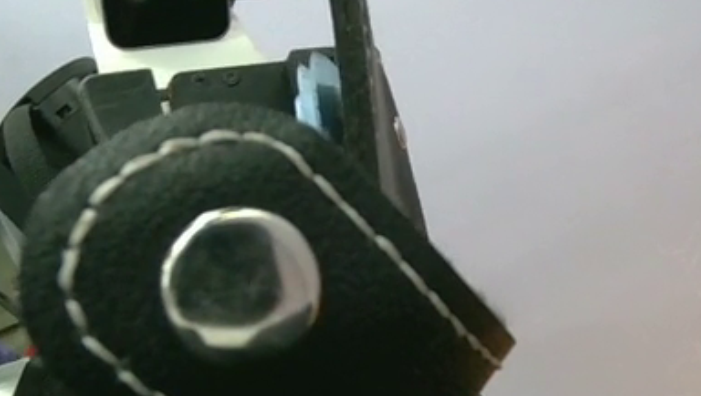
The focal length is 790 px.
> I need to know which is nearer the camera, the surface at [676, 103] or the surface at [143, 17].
The surface at [143, 17]
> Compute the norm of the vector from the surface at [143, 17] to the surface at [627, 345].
53.1 centimetres
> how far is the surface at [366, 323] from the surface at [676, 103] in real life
62.3 centimetres
